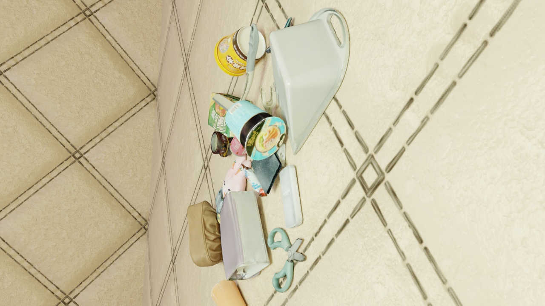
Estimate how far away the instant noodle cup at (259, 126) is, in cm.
90.3
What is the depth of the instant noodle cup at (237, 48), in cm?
109.0
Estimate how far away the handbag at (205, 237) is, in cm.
125.1
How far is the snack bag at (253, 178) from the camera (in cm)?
100.7
